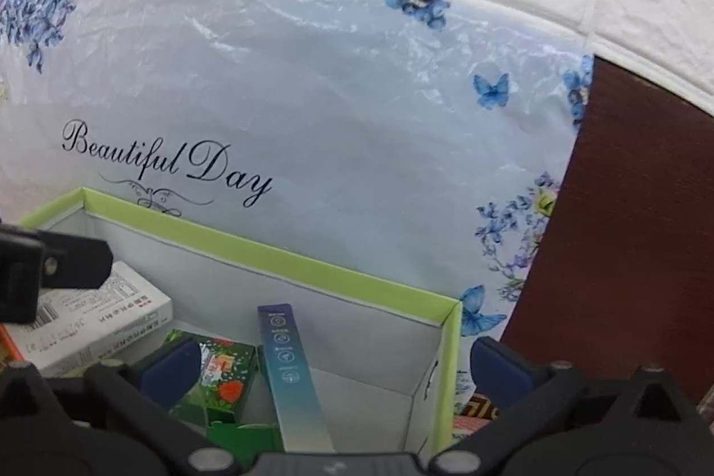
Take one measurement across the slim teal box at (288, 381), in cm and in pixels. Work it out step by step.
Real span ≈ 2.2 cm
Endpoints: (269, 387), (310, 375)
Span in pixels = √((310 − 269)² + (387 − 375)²) = 43 px
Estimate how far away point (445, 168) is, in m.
0.21
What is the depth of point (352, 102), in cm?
20.7
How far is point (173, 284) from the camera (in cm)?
28.0
